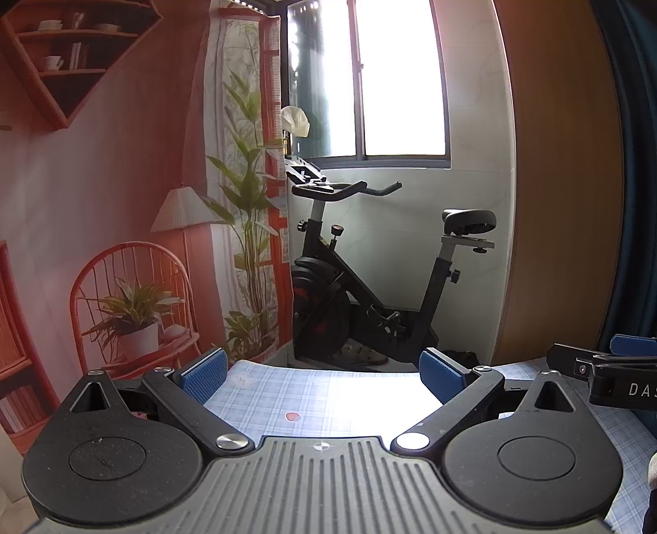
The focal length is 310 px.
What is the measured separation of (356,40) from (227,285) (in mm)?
1505

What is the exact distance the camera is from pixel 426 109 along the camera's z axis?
133.9cm

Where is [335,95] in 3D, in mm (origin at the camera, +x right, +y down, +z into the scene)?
(76, -1053, 1548)

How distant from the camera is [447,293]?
137.3 cm

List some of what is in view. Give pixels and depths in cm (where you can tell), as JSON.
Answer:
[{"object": "black exercise bike", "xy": [357, 286], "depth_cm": 127.6}, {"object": "printed backdrop", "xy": [122, 205], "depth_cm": 66.4}, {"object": "wooden panel", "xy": [563, 185], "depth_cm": 54.4}, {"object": "bright window", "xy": [393, 78]}, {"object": "dark blue curtain", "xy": [640, 164]}, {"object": "blue checked cloth", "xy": [328, 394], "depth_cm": 59.4}]

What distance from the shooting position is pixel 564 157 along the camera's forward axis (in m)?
0.52

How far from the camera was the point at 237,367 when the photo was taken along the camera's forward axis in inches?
27.47

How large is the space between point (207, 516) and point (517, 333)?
0.85 m

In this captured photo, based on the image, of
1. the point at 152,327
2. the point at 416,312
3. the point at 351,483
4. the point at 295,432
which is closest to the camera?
the point at 351,483

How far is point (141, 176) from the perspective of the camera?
0.69 metres

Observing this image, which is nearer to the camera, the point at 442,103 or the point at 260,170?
the point at 260,170

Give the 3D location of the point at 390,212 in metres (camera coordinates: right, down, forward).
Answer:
(0.320, -0.307, 1.405)

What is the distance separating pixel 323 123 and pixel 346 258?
79.9 centimetres

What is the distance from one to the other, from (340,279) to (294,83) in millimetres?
1299

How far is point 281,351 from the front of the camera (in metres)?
1.34

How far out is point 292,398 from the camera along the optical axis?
22.94 inches

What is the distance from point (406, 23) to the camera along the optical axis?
47.42 inches

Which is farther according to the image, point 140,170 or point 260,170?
point 260,170
